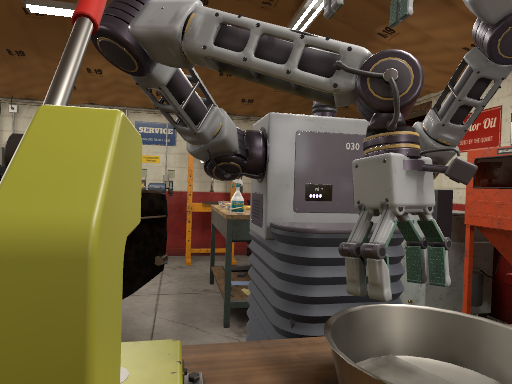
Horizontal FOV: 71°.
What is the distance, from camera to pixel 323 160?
0.842 meters

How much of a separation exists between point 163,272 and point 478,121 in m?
3.786

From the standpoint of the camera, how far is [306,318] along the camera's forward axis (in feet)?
2.414

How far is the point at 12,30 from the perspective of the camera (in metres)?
3.757

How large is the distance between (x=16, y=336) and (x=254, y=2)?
3.864 meters

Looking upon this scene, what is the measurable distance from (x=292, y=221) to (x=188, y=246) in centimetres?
443.6

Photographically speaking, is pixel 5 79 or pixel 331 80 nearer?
pixel 331 80

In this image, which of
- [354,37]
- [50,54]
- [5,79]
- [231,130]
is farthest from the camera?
[5,79]

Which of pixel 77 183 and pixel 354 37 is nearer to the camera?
pixel 77 183

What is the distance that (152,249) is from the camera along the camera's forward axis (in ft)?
7.505

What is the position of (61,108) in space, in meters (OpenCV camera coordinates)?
(-0.119, -0.051, 0.219)

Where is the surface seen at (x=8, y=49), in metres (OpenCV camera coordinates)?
(-2.770, -1.595, 4.013)

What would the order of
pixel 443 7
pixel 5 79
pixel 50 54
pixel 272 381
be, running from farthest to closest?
pixel 5 79 > pixel 50 54 > pixel 443 7 > pixel 272 381

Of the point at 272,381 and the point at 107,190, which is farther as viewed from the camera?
the point at 272,381

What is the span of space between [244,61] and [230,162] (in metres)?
0.370

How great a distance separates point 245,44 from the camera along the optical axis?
0.460 meters

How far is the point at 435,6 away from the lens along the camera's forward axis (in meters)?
2.746

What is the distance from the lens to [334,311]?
0.743 metres

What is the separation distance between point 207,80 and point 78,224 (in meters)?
4.859

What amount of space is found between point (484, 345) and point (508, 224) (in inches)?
92.19

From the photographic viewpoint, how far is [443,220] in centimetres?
286.7

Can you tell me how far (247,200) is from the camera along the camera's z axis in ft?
18.238

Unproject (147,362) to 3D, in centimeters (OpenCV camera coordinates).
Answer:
(-11.0, 17.3, 36.5)
